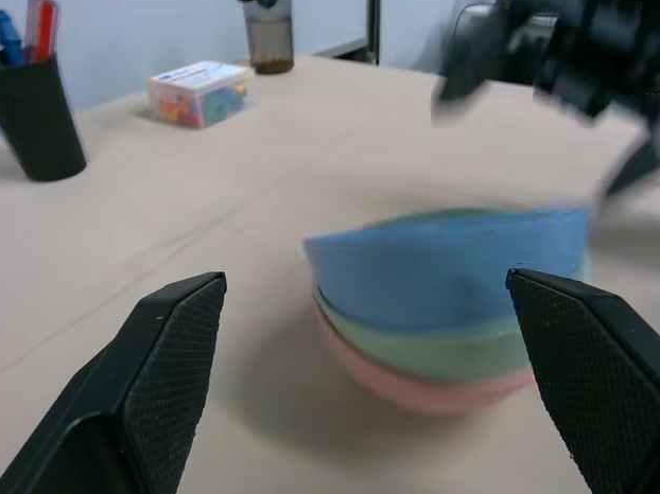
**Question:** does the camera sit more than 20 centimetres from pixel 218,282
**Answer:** Nope

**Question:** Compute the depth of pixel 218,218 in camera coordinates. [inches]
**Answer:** Roughly 15.5 inches from the viewpoint.

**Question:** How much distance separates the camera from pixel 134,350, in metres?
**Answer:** About 0.064 metres.

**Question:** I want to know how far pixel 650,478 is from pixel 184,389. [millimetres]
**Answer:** My estimate is 74 millimetres.

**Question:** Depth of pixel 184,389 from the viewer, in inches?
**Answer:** Depth: 2.9 inches.

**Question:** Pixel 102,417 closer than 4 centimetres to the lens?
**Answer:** Nope

